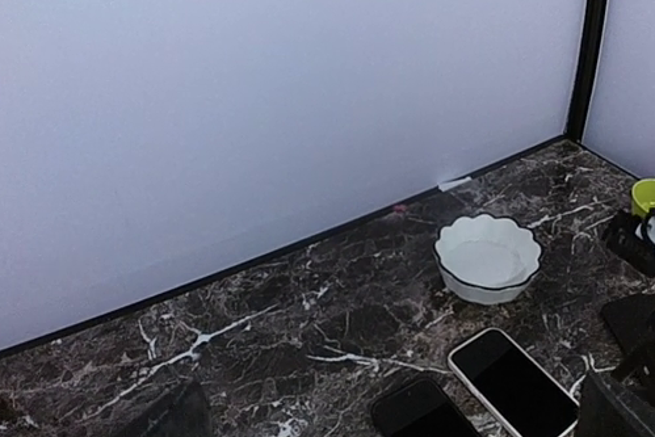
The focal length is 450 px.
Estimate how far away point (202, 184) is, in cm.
53.0
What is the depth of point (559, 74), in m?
0.824
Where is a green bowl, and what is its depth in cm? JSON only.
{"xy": [650, 193], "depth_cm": 65.1}
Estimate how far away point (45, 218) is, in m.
0.427
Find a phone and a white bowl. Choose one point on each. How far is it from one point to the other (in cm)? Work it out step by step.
Phone: at (533, 407), depth ~ 39.6 cm
White bowl: at (487, 255), depth ~ 58.3 cm
Offset across the image ~ 12.8 cm
Depth offset = 58.3 - 39.6 = 18.7 cm
Total distance = sqrt(offset across the image**2 + depth offset**2) = sqrt(12.8**2 + 18.7**2) = 22.7 cm
